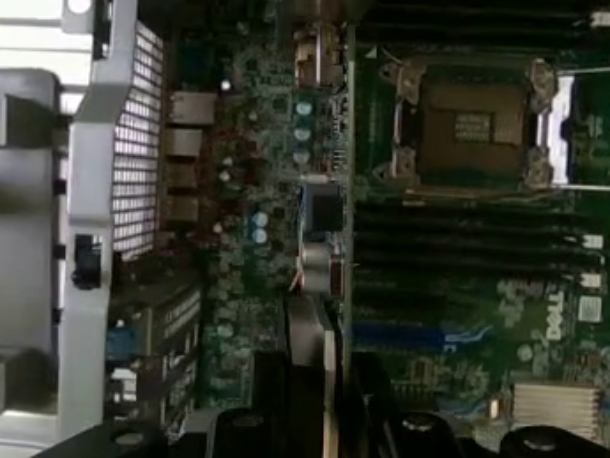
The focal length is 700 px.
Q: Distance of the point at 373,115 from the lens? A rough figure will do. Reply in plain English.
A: 38 centimetres from the camera.
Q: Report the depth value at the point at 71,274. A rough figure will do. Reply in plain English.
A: I'd estimate 24 centimetres.
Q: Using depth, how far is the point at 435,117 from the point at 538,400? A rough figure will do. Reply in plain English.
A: About 16 centimetres apart.
